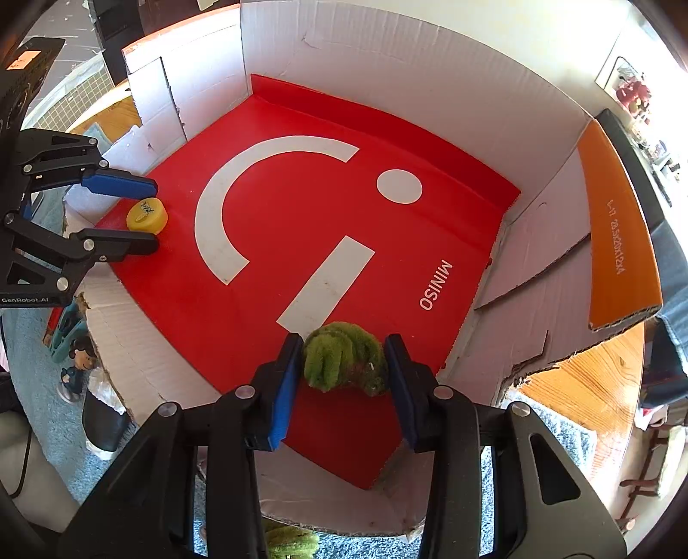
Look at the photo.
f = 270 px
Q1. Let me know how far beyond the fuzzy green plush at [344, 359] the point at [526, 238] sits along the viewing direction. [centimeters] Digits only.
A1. 2.9

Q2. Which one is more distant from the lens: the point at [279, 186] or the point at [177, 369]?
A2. point at [279, 186]

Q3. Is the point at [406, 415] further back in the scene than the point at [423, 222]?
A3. No.

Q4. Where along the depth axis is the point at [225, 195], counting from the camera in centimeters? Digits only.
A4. 16.3

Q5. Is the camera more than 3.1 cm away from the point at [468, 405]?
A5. Yes.

